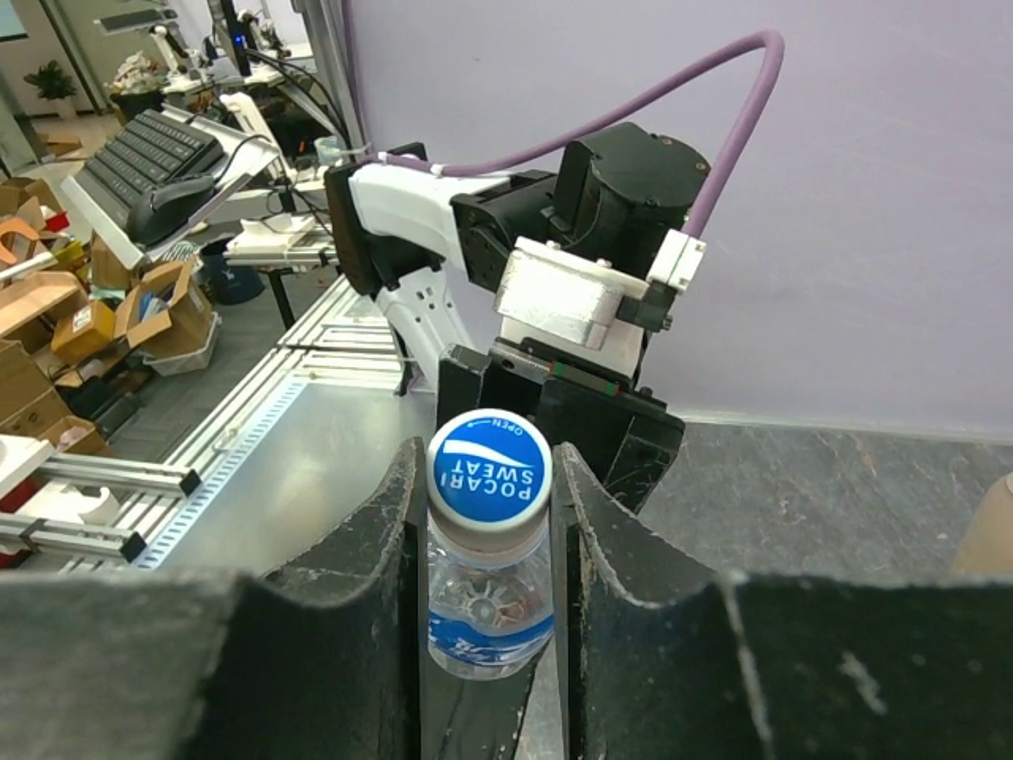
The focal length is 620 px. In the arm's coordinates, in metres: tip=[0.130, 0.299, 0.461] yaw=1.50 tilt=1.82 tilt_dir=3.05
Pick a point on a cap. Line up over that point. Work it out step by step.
Cap: pixel (486, 458)
Spot straight below the gripper: (494, 455)
Error right in the picture ~ 0.000 m
Error up in the picture ~ -0.009 m
Picture right, in the arm's axes = (cos(yaw), sin(yaw)) = (cos(1.50), sin(1.50)) = (0.071, 0.997)
Picture up, in the arm's axes = (-sin(yaw), cos(yaw)) = (-0.997, 0.071)
Move = error right * picture right + error up * picture up = 0.000 * (0.071, 0.997) + (-0.009) * (-0.997, 0.071) = (0.009, -0.001) m
Goal = tip + move = (0.130, 0.299) + (0.009, -0.001) = (0.139, 0.298) m
Length of the move = sqrt(0.009**2 + (-0.001)**2) = 0.009 m
Lined up before the move (within 0.02 m)? 0.009 < 0.02, so yes
